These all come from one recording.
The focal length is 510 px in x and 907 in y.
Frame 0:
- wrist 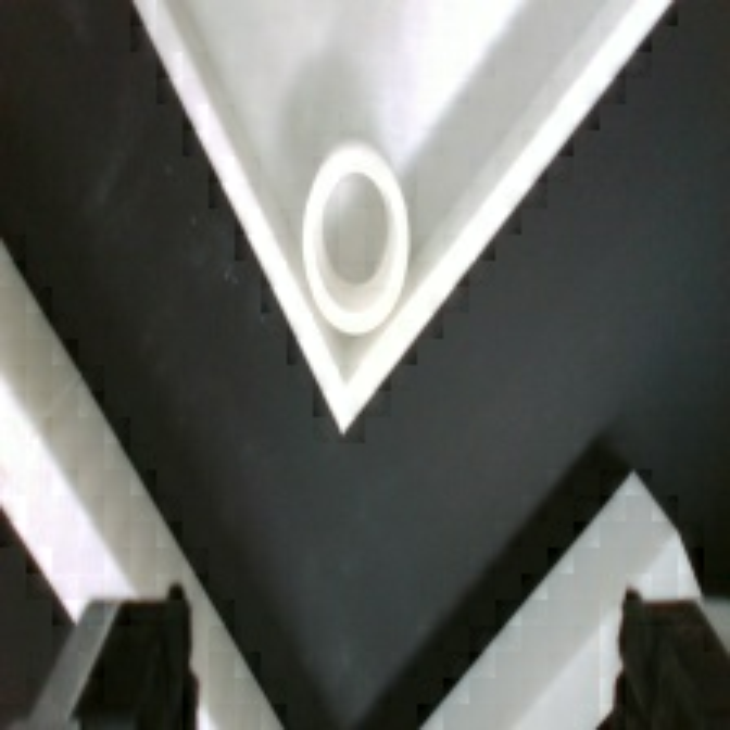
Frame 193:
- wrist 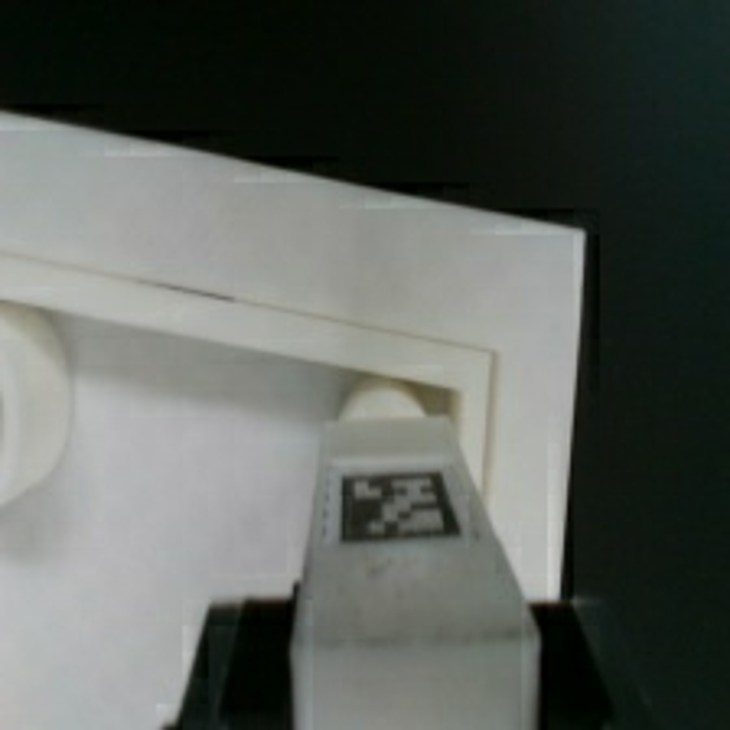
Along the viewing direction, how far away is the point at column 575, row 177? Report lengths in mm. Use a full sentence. The camera sees the point at column 575, row 177 at a depth of 161 millimetres.
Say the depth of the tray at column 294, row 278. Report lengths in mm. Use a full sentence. The tray at column 294, row 278 sits 136 millimetres from the camera.
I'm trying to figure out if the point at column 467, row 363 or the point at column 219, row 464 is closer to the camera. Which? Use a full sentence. Comparing how far the point at column 467, row 363 and the point at column 219, row 464 are from the camera, the nearer is the point at column 467, row 363.
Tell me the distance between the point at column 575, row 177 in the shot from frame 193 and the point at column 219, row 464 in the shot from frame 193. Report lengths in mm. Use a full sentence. Going straight from the point at column 575, row 177 in the shot from frame 193 to the point at column 219, row 464 in the shot from frame 193 covers 123 millimetres.
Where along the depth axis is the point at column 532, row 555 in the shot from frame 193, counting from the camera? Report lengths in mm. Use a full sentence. The depth at the point at column 532, row 555 in the shot from frame 193 is 139 millimetres.
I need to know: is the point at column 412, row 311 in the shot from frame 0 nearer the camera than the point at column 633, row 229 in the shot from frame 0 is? yes
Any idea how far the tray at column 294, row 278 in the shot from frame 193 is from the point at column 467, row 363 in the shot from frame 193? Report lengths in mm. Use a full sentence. The vector from the tray at column 294, row 278 in the shot from frame 193 to the point at column 467, row 363 in the shot from frame 193 has a length of 47 millimetres.
